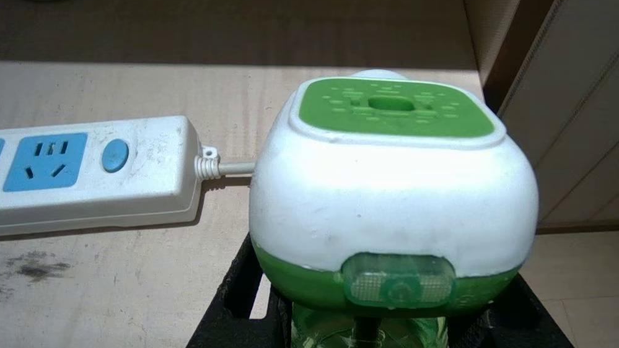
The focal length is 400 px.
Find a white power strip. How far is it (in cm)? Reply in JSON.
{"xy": [101, 174], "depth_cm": 20.3}
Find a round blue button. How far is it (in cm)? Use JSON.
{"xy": [115, 152], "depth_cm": 20.7}
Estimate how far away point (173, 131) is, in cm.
21.5
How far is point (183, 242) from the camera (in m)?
0.211
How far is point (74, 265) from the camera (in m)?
0.206
